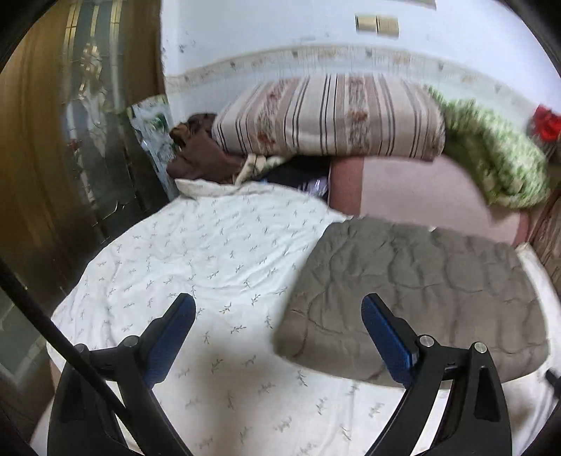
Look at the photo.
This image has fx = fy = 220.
Q: Find the distance between the surface at (346,242) and the white sprigged bedsheet at (196,253). No need to be exact. Answer absent if you can't see it.
A: 34 centimeters
Q: Camera-to-surface at (412,121) range? No need to be exact.
A: 45 centimeters
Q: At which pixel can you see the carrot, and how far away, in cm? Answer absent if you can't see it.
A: absent
Q: Tell me how far into the scene the striped bolster at (329,116) sits, measured from the camera. No need to be exact. Answer absent if you can't see it.
A: 54 centimeters
Q: In three-dimensional space, how far apart are the surface at (443,331) and the surface at (363,239)? No need to be exact.
A: 20 centimeters
